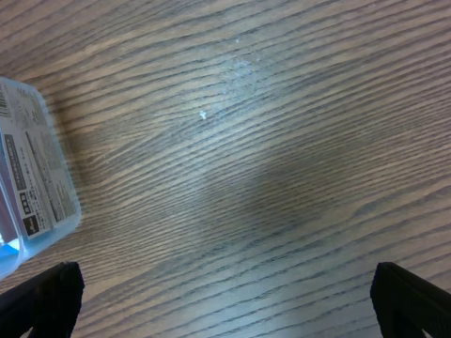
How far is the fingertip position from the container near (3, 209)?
0.128 m
